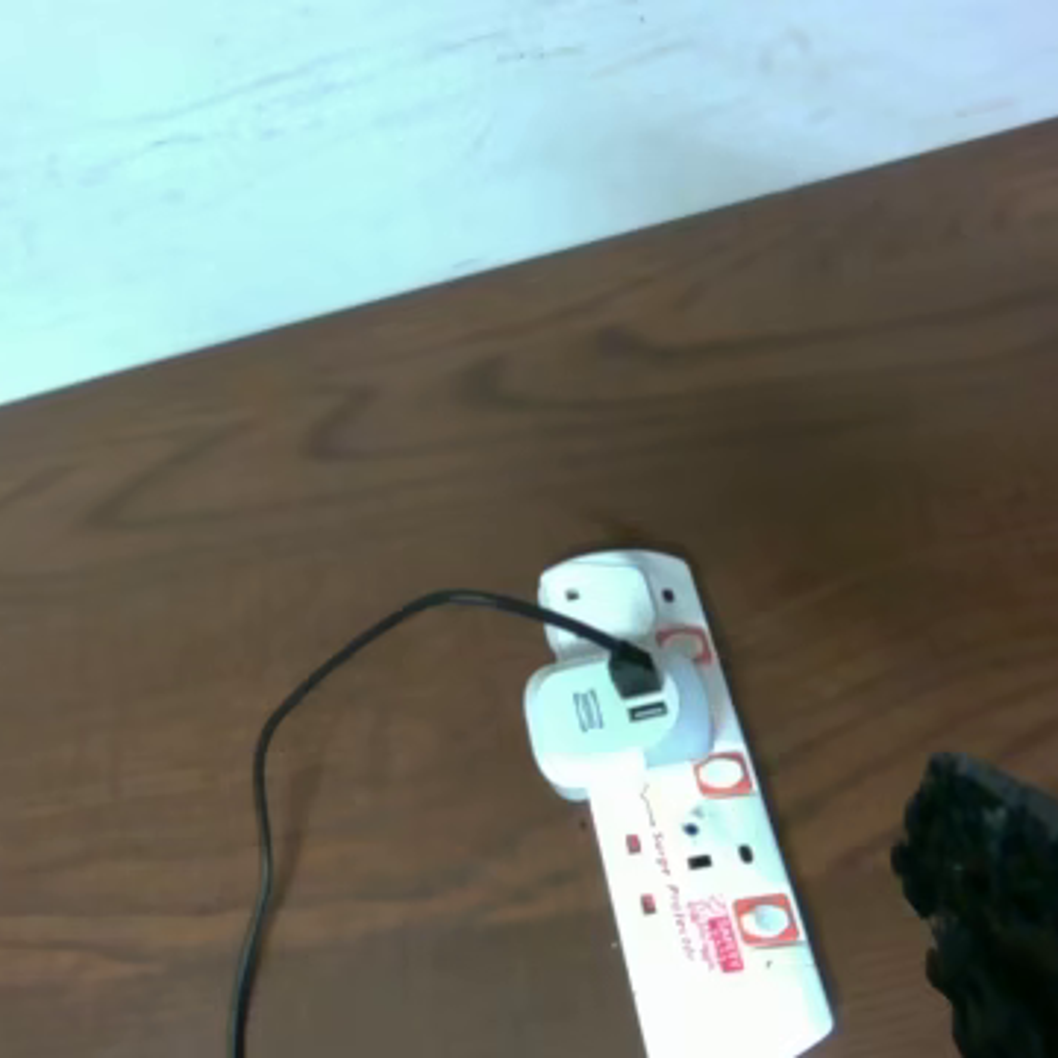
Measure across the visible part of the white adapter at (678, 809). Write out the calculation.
True size ≈ 6.5 cm
Edges: (598, 835), (757, 784)
Apparent size = sqrt((757 - 598)^2 + (835 - 784)^2) = 167 px
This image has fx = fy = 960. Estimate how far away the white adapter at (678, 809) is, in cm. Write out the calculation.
Depth = focal length * true size / apparent size = 960 * 6.5 / 167 = 37.4 cm
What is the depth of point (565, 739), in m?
0.359
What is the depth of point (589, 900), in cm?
38.4
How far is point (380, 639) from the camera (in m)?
0.465
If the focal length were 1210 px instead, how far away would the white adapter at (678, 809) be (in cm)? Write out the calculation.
Depth = focal length * true size / apparent size = 1210 * 6.5 / 167 = 47.1 cm
